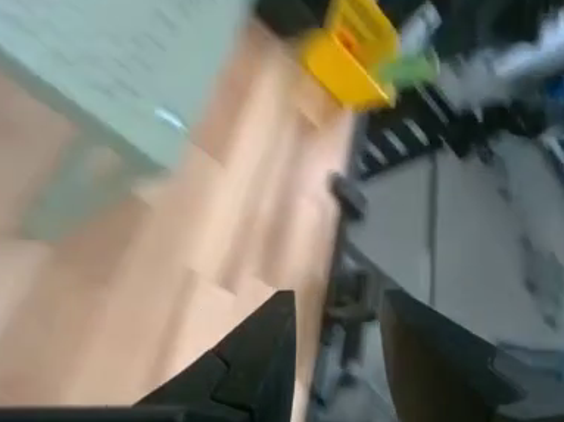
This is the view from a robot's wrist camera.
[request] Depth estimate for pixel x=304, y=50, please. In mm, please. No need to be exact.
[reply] 558mm
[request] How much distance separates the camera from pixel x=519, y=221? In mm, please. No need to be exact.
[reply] 3839mm
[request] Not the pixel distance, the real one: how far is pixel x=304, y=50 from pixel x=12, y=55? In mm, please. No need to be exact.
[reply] 431mm
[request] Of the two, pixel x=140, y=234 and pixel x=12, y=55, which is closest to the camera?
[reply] pixel x=12, y=55
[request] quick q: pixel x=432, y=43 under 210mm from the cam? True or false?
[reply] false
